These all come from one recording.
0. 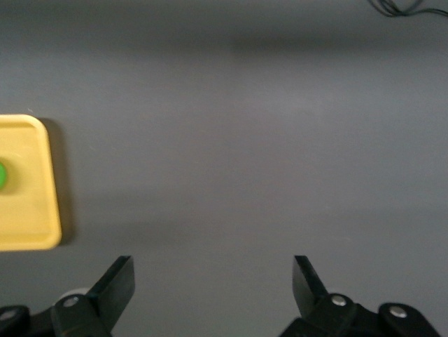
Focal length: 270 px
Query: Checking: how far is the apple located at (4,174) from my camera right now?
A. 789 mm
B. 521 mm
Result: B.
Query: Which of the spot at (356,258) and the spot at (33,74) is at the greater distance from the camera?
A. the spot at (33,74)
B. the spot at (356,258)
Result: B.
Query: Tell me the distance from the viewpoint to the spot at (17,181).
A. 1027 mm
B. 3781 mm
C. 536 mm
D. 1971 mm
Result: C.
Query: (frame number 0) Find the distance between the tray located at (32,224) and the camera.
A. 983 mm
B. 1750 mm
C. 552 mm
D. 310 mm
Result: C.
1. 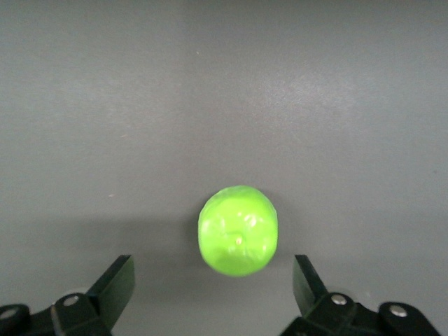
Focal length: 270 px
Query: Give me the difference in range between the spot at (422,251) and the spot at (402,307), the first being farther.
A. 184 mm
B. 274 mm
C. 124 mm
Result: A.
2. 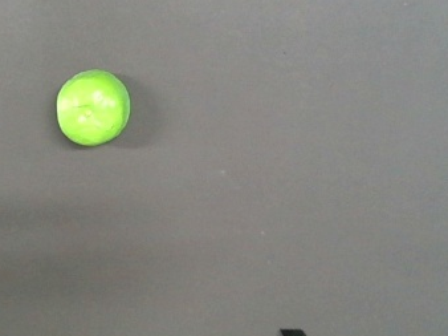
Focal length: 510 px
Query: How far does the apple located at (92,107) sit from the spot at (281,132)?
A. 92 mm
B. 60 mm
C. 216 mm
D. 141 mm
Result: C.
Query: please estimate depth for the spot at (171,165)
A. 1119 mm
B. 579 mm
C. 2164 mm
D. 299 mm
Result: B.
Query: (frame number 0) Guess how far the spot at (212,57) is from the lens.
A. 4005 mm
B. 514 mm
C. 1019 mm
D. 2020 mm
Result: B.
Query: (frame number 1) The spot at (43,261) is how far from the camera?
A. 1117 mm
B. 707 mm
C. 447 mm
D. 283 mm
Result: D.
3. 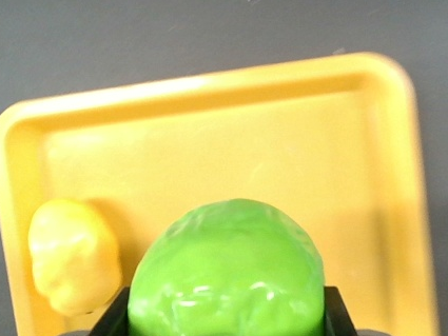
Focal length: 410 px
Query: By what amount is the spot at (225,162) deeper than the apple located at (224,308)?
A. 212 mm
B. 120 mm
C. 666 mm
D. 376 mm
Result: A.
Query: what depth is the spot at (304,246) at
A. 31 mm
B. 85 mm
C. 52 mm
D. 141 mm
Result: D.
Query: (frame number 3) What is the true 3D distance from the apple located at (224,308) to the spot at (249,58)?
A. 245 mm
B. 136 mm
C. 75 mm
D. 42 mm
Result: A.
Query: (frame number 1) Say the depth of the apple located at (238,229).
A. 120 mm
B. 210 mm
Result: B.
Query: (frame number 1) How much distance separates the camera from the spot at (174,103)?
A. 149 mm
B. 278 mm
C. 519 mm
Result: B.
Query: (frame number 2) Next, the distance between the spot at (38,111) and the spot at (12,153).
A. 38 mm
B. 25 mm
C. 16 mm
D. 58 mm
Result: D.
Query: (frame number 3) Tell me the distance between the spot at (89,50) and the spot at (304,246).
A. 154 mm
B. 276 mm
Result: B.
